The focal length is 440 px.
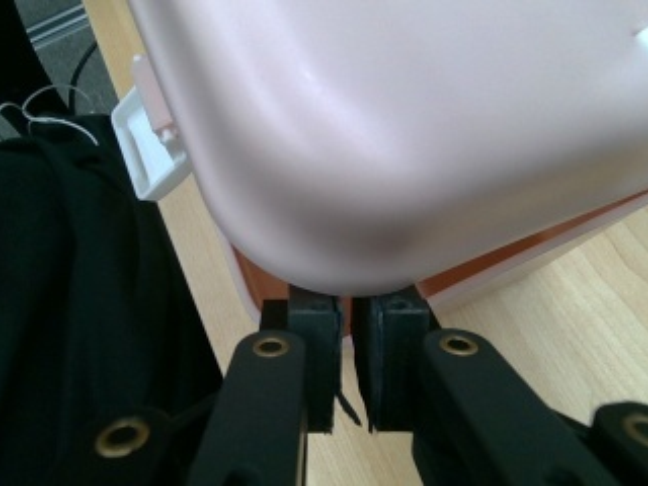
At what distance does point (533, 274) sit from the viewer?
250mm

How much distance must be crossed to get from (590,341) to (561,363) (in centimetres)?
2.0

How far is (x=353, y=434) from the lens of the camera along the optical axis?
0.23 metres

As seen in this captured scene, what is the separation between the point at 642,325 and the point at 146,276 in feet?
0.89

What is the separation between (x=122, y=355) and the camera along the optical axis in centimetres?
22.7

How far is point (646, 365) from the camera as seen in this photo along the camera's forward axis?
0.759 feet

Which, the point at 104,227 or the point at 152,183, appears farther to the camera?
the point at 104,227

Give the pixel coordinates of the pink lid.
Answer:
(401, 130)

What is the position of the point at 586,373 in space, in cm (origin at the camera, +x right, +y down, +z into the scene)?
(13.5, 6.7, 23.3)

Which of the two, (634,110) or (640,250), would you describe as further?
(640,250)

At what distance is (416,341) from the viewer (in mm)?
79

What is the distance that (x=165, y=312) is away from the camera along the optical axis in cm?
24.7

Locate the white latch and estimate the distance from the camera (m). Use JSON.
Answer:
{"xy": [142, 142], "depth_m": 0.183}

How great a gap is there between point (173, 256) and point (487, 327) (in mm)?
190

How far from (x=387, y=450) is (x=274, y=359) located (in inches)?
7.33

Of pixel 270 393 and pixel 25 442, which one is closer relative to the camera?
pixel 270 393

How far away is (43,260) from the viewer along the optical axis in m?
0.23

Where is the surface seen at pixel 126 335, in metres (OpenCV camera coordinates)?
(-0.107, 0.050, 0.232)

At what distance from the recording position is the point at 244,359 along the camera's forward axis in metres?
0.07
